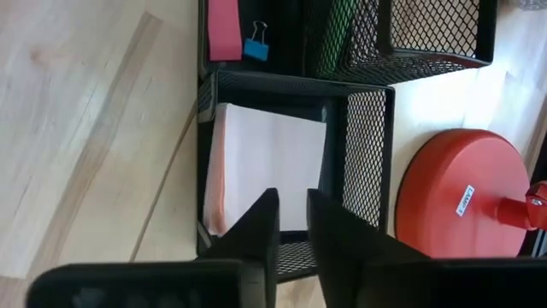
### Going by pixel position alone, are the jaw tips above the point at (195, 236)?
Yes

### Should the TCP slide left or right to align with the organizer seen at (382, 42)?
Right

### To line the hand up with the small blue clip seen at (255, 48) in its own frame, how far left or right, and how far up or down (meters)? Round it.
Left: 0.02 meters; up: 0.06 meters

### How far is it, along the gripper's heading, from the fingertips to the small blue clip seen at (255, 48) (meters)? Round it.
0.08 meters

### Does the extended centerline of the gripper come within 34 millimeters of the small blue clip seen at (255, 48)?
No

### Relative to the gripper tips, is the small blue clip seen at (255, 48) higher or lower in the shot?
Higher

